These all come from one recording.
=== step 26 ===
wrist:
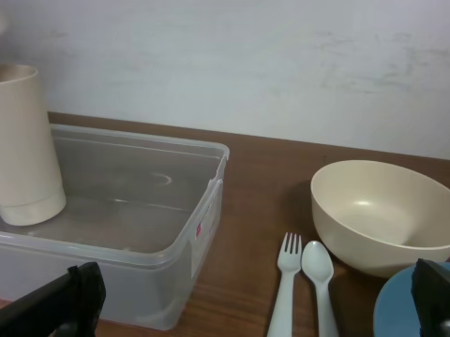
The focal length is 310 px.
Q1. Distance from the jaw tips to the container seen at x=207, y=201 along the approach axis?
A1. 16.2cm

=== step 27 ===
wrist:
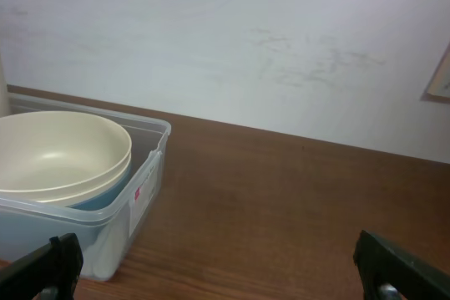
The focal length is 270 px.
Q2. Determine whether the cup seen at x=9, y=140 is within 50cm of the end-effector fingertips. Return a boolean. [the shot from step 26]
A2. True

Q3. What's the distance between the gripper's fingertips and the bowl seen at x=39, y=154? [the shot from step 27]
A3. 34.2cm

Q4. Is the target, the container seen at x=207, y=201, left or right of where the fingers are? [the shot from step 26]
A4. Left

